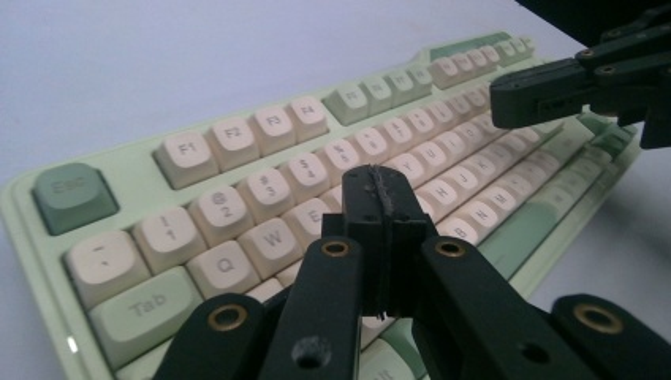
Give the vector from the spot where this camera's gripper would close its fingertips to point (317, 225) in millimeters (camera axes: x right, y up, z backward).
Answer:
(-17, -7, -16)

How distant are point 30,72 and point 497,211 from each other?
247 millimetres

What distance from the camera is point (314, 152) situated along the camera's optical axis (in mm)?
155

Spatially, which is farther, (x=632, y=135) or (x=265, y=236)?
(x=632, y=135)

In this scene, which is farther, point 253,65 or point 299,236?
point 253,65

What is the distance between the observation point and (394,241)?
77mm

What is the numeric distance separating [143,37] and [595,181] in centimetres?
29.9

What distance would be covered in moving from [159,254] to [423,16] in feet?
1.174

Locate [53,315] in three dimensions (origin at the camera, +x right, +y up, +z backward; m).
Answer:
(-0.078, -0.035, -0.094)

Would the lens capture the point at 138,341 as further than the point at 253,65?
No

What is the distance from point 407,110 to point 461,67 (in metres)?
0.064

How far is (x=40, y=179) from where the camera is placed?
0.335 feet

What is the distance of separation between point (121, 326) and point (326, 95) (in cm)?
13.2

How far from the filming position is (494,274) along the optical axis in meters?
0.064

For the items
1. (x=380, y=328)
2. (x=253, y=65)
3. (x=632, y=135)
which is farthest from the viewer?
(x=632, y=135)

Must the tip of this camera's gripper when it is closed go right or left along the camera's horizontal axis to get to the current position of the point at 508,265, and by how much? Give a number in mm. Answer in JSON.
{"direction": "right", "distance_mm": 63}

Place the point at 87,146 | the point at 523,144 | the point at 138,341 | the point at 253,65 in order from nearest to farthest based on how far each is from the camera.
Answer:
the point at 138,341 < the point at 87,146 < the point at 523,144 < the point at 253,65

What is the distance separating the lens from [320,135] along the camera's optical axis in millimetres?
162

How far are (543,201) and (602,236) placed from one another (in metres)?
0.080

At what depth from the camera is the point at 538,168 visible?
19.1cm

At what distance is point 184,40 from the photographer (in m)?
0.228

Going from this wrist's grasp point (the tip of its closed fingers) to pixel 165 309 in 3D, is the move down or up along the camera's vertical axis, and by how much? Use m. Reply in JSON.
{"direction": "down", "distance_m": 0.027}

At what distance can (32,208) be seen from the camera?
10.7 cm

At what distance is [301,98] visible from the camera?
15.8 cm

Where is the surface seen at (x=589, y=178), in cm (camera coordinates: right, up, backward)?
(15.1, 0.7, -20.1)

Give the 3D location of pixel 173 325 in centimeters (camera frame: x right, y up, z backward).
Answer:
(-4.6, -3.9, -9.7)

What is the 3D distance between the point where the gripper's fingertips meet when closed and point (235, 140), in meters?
0.060
